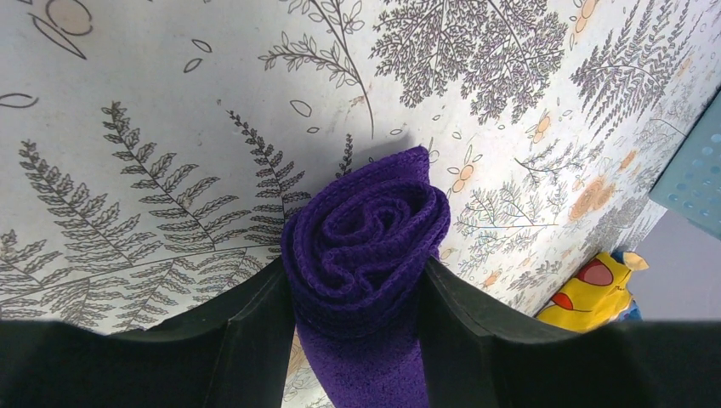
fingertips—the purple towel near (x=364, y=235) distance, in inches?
1 in.
